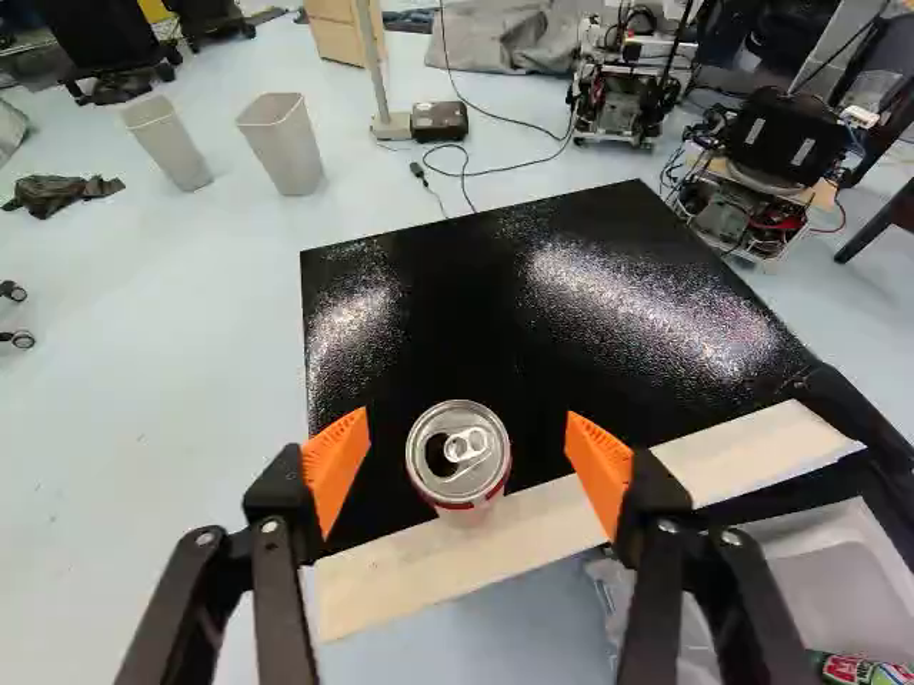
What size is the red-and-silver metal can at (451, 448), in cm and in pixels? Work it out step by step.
Physical size ≈ 6.1 cm
Edges: (420, 418), (498, 495)
Apparent size = sqrt((498 - 420)^2 + (495 - 418)^2) = 110 px
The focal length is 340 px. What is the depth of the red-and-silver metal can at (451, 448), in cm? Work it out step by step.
Depth = focal length * physical size / apparent size = 340 * 6.1 / 110 = 18.9 cm
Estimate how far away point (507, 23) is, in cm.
297.3
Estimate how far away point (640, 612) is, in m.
0.089
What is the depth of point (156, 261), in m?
1.614
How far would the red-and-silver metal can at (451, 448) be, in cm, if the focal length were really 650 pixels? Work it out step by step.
Depth = focal length * physical size / apparent size = 650 * 6.1 / 110 = 36.0 cm
